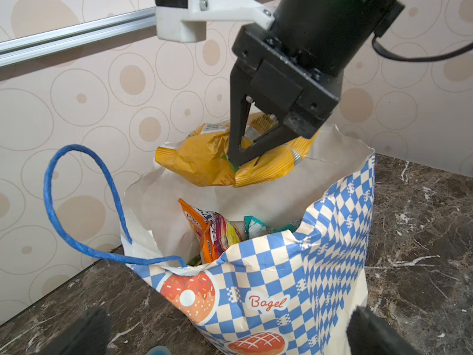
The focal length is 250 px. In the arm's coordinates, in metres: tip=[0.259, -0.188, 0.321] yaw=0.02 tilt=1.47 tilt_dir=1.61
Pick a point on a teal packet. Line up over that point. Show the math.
Teal packet: pixel (254, 227)
Going straight down, the gripper lands: below the image
Error right in the image: about 0.002 m
Error up in the image: about 0.295 m
Image right, in the arm's axes = (cos(yaw), sin(yaw)) = (cos(0.02), sin(0.02)) = (1.000, 0.020)
Image up, in the arm's axes = (-sin(yaw), cos(yaw)) = (-0.020, 1.000)
Move = error right * image right + error up * image up = 0.002 * (1.000, 0.020) + 0.295 * (-0.020, 1.000) = (-0.004, 0.295) m
New position = tip + move = (0.259, -0.188) + (-0.004, 0.295) = (0.255, 0.107) m
Length of the move = sqrt((-0.004)^2 + 0.295^2) = 0.295 m
Lined up before moving (within 0.02 m)? 0.295 >= 0.02, so no
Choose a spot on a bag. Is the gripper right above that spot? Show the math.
Bag: pixel (317, 264)
Going straight down, the gripper lands: below the image
Error right in the image: about 0.062 m
Error up in the image: about 0.097 m
Image right, in the arm's axes = (cos(yaw), sin(yaw)) = (cos(0.02), sin(0.02)) = (1.000, 0.020)
Image up, in the arm's axes = (-sin(yaw), cos(yaw)) = (-0.020, 1.000)
Move = error right * image right + error up * image up = 0.062 * (1.000, 0.020) + 0.097 * (-0.020, 1.000) = (0.060, 0.098) m
New position = tip + move = (0.259, -0.188) + (0.060, 0.098) = (0.319, -0.090) m
Length of the move = sqrt(0.060^2 + 0.098^2) = 0.115 m
Lined up (within 0.02 m)? 0.115 >= 0.02, so no
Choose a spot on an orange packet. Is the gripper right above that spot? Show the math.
Orange packet: pixel (207, 234)
Going straight down, the gripper lands: below the image
Error right in the image: about -0.066 m
Error up in the image: about 0.217 m
Image right, in the arm's axes = (cos(yaw), sin(yaw)) = (cos(0.02), sin(0.02)) = (1.000, 0.020)
Image up, in the arm's axes = (-sin(yaw), cos(yaw)) = (-0.020, 1.000)
Move = error right * image right + error up * image up = -0.066 * (1.000, 0.020) + 0.217 * (-0.020, 1.000) = (-0.070, 0.216) m
New position = tip + move = (0.259, -0.188) + (-0.070, 0.216) = (0.189, 0.028) m
Length of the move = sqrt((-0.070)^2 + 0.216^2) = 0.227 m
Lined up (within 0.02 m)? 0.227 >= 0.02, so no
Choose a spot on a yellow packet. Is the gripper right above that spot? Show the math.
Yellow packet: pixel (202, 157)
Going straight down, the gripper lands: below the image
Error right in the image: about -0.028 m
Error up in the image: about 0.156 m
Image right, in the arm's axes = (cos(yaw), sin(yaw)) = (cos(0.02), sin(0.02)) = (1.000, 0.020)
Image up, in the arm's axes = (-sin(yaw), cos(yaw)) = (-0.020, 1.000)
Move = error right * image right + error up * image up = -0.028 * (1.000, 0.020) + 0.156 * (-0.020, 1.000) = (-0.031, 0.155) m
New position = tip + move = (0.259, -0.188) + (-0.031, 0.155) = (0.228, -0.033) m
Length of the move = sqrt((-0.031)^2 + 0.155^2) = 0.158 m
Lined up (within 0.02 m)? 0.158 >= 0.02, so no
